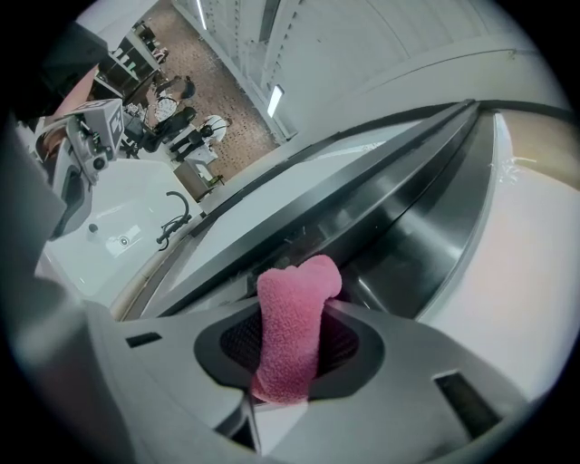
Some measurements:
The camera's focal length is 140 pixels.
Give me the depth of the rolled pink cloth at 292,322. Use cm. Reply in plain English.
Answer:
The z-distance from the camera to the rolled pink cloth at 292,322 is 7.2 cm.
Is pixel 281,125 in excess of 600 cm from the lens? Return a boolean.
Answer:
false
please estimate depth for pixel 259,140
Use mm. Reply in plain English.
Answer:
Pixel 259,140 sits 2788 mm from the camera.
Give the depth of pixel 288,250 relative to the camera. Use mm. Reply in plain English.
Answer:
The distance between the lens and pixel 288,250 is 126 mm.
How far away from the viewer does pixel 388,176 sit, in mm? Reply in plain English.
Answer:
The depth of pixel 388,176 is 128 mm.
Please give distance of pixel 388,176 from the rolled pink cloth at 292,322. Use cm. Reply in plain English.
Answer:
The distance separating pixel 388,176 and the rolled pink cloth at 292,322 is roughly 16.5 cm.
